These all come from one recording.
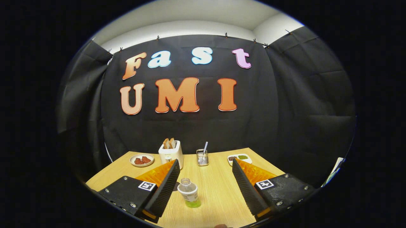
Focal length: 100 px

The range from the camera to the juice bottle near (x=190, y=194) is 23.1 centimeters.
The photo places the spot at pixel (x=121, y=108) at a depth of 76.6 centimeters.
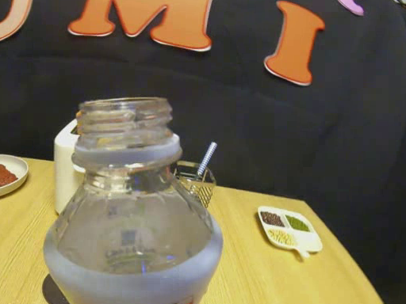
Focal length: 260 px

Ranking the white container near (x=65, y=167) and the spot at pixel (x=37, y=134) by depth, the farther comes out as the spot at pixel (x=37, y=134).
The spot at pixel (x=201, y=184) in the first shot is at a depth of 40.4 centimeters.
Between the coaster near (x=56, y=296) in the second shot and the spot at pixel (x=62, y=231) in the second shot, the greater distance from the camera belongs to the coaster near (x=56, y=296) in the second shot.
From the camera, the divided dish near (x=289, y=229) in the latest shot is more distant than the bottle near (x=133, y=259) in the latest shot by 46.7 centimeters.
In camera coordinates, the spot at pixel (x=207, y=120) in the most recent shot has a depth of 66.3 centimeters.
